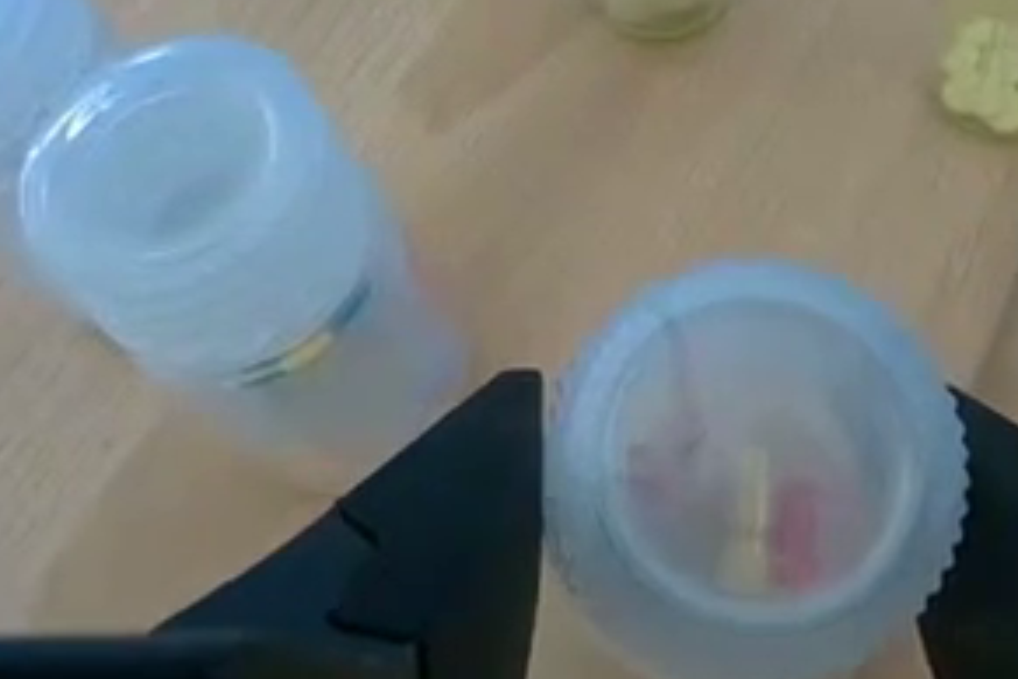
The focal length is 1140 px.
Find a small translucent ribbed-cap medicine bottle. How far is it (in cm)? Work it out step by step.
Location: (215, 236)
Endpoints: (127, 352), (368, 171)
Apparent size = sqrt((368 - 127)**2 + (352 - 171)**2) = 301 px
Actual size ~ 3.1 cm
Depth = focal length * actual size / apparent size = 1140 * 3.1 / 301 = 11.7 cm
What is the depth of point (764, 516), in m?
0.091
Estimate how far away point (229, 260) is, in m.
0.111
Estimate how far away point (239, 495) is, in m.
0.160
